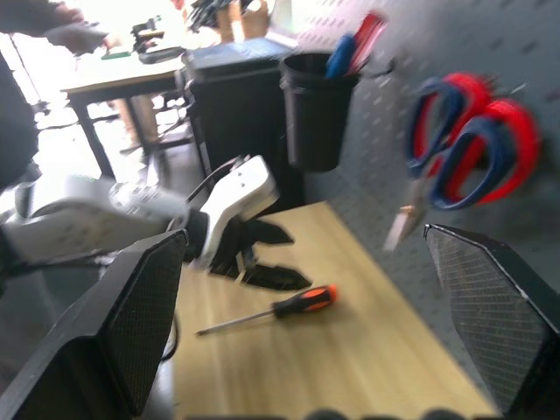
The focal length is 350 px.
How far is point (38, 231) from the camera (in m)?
0.26
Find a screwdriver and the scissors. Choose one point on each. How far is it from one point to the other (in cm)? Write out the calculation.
Screwdriver: pixel (318, 297), depth ≈ 42.2 cm
Scissors: pixel (479, 126), depth ≈ 22.1 cm
Offset across the image ≈ 18.1 cm
Depth offset = 42.2 − 22.1 = 20.1 cm
Straight-line distance = √(offset across the image² + depth offset²) = √(18.1² + 20.1²) = 27.0 cm
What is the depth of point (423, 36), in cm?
29.9
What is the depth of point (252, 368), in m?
0.37
